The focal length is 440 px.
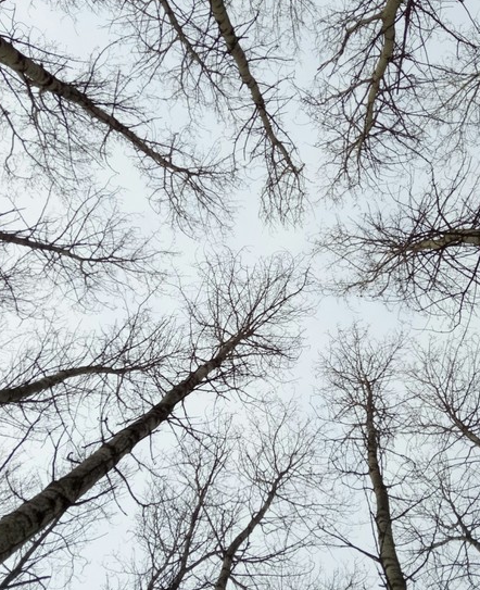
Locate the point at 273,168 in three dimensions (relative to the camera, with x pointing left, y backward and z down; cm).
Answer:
(-48, -637, -178)

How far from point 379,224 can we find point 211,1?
269cm

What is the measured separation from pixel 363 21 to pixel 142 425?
15.2 ft

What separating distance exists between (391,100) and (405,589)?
4.68 m

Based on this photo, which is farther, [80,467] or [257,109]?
[257,109]

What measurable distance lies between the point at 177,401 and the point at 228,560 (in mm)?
2495

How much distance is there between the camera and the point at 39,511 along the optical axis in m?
2.54

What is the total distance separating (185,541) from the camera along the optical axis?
598 cm

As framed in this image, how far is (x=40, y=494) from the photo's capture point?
2685mm

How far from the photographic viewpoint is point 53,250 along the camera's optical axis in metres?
5.04

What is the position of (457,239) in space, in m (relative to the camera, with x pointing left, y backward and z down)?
(-1.54, -3.06, -0.39)

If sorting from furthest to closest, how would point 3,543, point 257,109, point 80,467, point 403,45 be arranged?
point 257,109, point 403,45, point 80,467, point 3,543

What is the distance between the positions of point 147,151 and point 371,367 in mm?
4765

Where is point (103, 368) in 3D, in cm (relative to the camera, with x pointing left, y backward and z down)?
(189, -620, 104)

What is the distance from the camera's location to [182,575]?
5405 mm

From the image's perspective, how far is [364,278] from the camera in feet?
17.0

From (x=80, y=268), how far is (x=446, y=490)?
5.26 m

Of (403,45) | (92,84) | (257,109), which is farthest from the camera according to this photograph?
(257,109)

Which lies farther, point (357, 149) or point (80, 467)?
point (357, 149)

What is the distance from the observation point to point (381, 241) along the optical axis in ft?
10.9

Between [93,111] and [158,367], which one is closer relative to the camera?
[93,111]

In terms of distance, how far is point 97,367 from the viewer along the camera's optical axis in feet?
20.4

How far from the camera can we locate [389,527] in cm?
410
